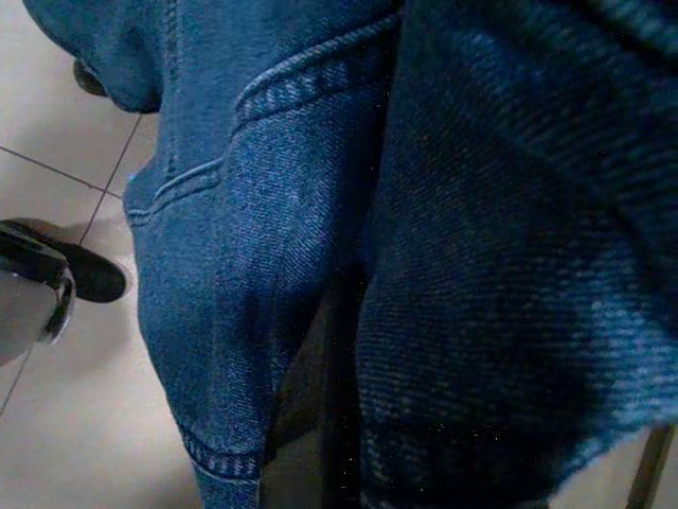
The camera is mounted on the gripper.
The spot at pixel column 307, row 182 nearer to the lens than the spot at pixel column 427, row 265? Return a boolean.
false
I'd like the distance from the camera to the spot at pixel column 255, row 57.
around 4.1 in
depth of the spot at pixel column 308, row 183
around 3.6 in
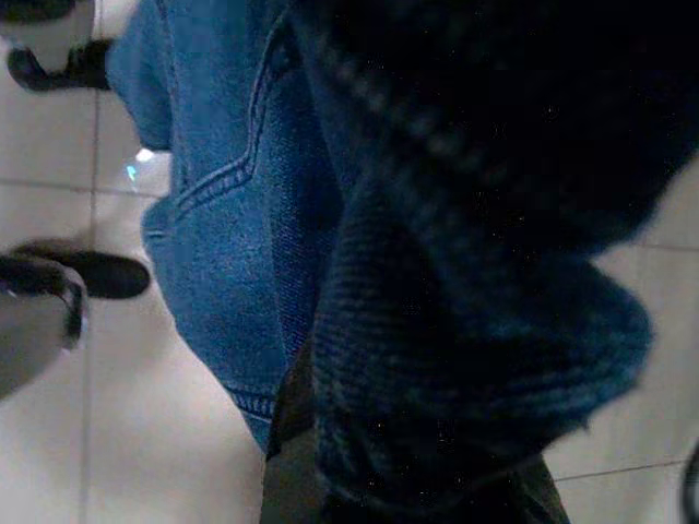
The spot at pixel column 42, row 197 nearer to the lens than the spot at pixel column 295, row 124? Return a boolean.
false
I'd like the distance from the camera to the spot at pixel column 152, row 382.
around 24.8 in
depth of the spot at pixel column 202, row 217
around 4.7 in
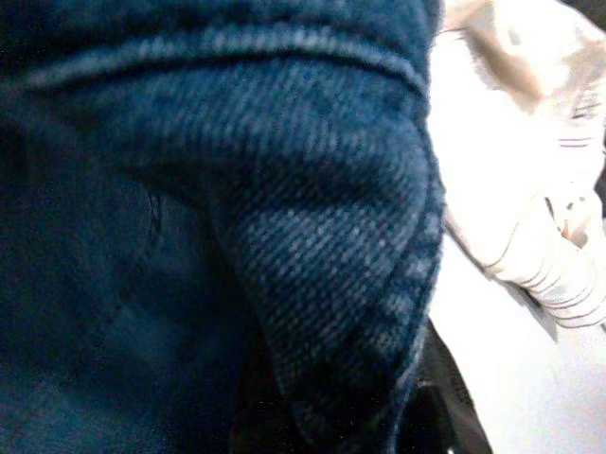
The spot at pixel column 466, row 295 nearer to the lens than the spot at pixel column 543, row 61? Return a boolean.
true
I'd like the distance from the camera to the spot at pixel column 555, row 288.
around 10.5 in
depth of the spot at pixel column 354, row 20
around 2.0 in
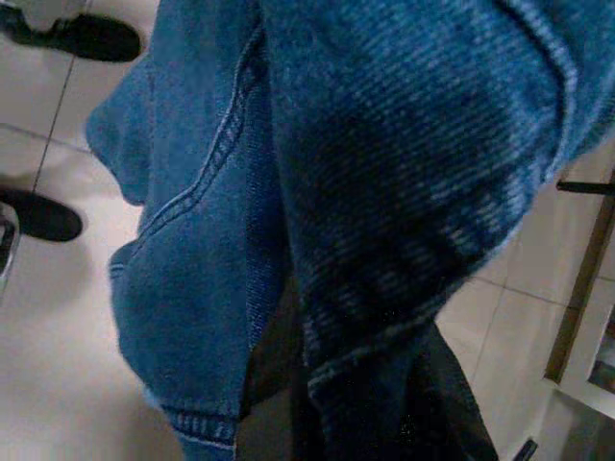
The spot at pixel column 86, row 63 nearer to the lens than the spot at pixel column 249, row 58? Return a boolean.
false
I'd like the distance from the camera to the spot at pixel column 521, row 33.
around 2.2 in
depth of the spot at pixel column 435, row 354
around 2.7 in
